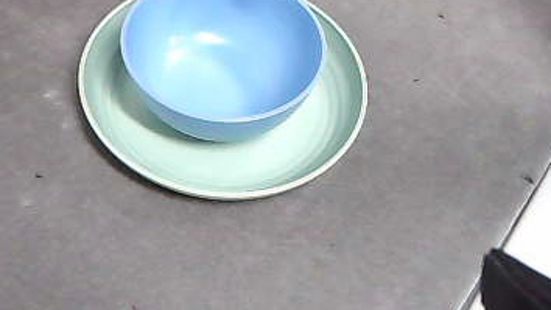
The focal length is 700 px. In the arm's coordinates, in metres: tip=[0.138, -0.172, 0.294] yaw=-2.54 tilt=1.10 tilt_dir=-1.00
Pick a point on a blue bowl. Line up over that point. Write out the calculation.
Blue bowl: pixel (223, 49)
Where the gripper would land: below the image
Error right in the image ≈ 0.011 m
Error up in the image ≈ 0.326 m
Image right, in the arm's axes = (cos(yaw), sin(yaw)) = (cos(-2.54), sin(-2.54)) = (-0.824, -0.566)
Image up, in the arm's axes = (-sin(yaw), cos(yaw)) = (0.566, -0.824)
Move = error right * image right + error up * image up = 0.011 * (-0.824, -0.566) + 0.326 * (0.566, -0.824) = (0.175, -0.275) m
Target = tip + move = (0.138, -0.172) + (0.175, -0.275) = (0.313, -0.447) m
Length of the move = sqrt(0.175^2 + (-0.275)^2) = 0.326 m
Lined up before moving (within 0.02 m)? 0.326 >= 0.02, so no
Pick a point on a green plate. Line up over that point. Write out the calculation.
Green plate: pixel (271, 164)
Where the gripper would land: below the image
Error right in the image ≈ 0.043 m
Error up in the image ≈ 0.227 m
Image right, in the arm's axes = (cos(yaw), sin(yaw)) = (cos(-2.54), sin(-2.54)) = (-0.824, -0.566)
Image up, in the arm's axes = (-sin(yaw), cos(yaw)) = (0.566, -0.824)
Move = error right * image right + error up * image up = 0.043 * (-0.824, -0.566) + 0.227 * (0.566, -0.824) = (0.093, -0.211) m
Target = tip + move = (0.138, -0.172) + (0.093, -0.211) = (0.231, -0.383) m
Length of the move = sqrt(0.093^2 + (-0.211)^2) = 0.231 m
Lined up before moving (within 0.02 m)? 0.231 >= 0.02, so no
